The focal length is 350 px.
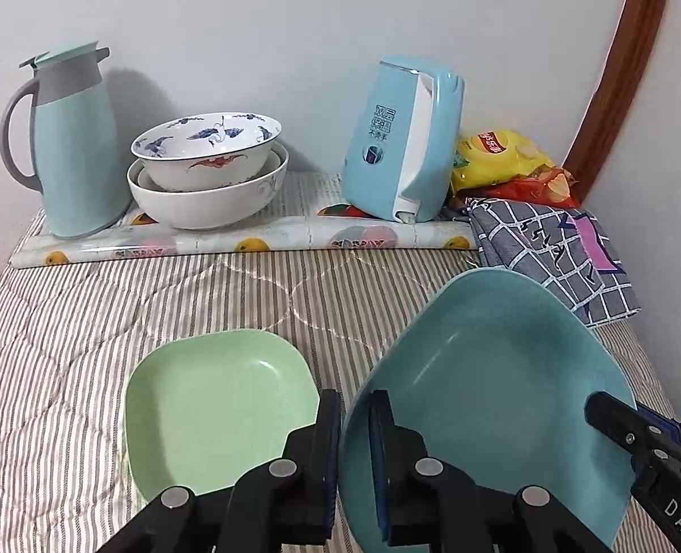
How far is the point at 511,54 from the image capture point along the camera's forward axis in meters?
0.433

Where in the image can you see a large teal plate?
(494, 394)

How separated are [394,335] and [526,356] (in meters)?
0.177

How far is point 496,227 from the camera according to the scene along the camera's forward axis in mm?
376

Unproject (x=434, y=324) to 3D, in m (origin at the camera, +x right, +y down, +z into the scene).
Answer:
(0.039, 0.020, 0.141)

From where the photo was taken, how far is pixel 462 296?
5.81 inches

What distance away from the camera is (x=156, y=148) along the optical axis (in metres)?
0.377

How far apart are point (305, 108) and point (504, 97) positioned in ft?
1.093

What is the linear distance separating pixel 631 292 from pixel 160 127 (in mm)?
701

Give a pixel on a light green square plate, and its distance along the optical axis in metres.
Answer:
(217, 406), 0.238 metres

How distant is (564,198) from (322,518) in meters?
0.517

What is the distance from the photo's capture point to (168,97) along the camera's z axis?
1.305 feet

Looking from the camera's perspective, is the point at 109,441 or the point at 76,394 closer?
the point at 109,441

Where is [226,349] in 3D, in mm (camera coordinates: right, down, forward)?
(-89, 55, 257)

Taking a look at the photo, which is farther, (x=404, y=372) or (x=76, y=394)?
(x=76, y=394)

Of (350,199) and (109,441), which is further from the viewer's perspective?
(350,199)

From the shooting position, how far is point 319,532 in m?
0.060

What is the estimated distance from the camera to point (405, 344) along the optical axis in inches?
5.15

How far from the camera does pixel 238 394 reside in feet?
0.806

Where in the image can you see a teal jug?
(69, 145)
